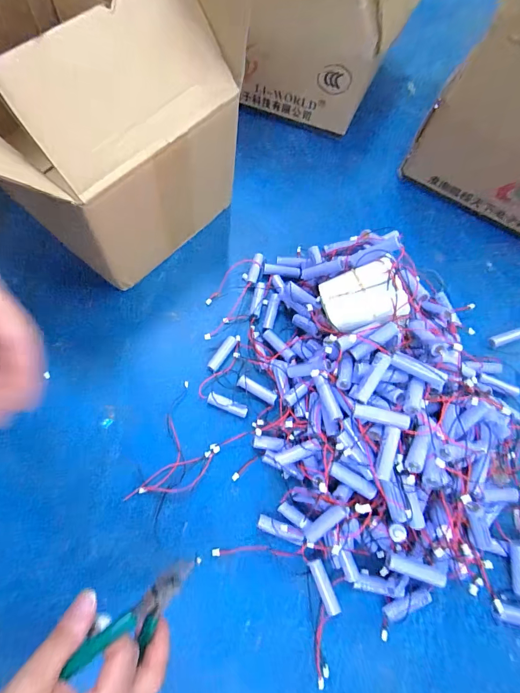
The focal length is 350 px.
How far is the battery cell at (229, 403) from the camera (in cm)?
42.4
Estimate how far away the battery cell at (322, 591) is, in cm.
35.9
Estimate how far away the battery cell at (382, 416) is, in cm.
33.8
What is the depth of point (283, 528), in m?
0.369
